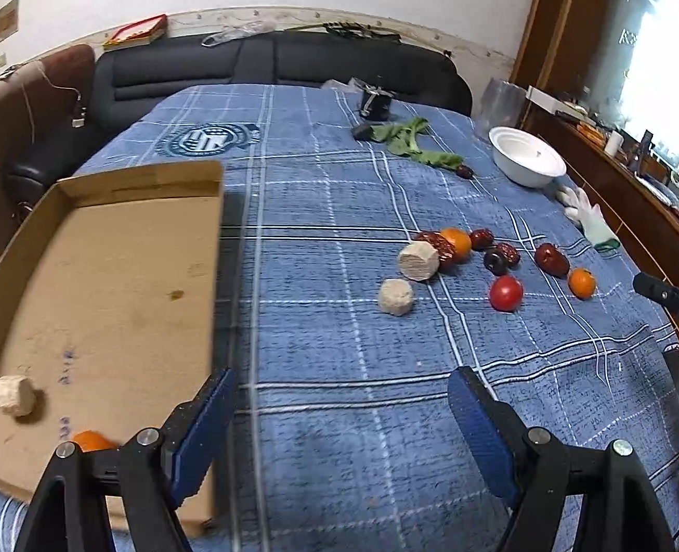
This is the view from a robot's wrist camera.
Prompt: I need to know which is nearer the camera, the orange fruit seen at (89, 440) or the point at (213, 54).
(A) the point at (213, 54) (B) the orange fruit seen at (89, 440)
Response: B

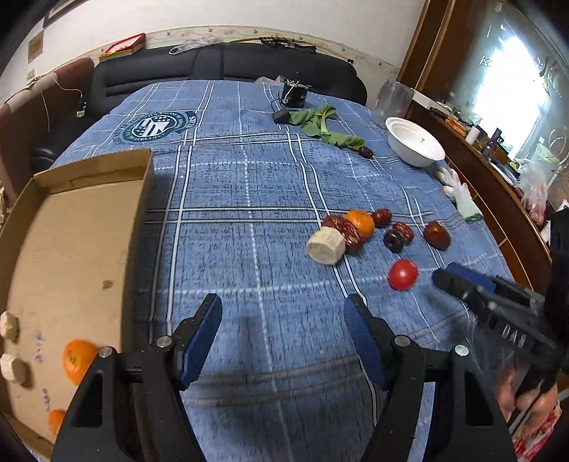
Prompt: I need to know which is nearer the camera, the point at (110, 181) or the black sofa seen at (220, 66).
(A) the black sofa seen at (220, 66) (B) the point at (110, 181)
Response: B

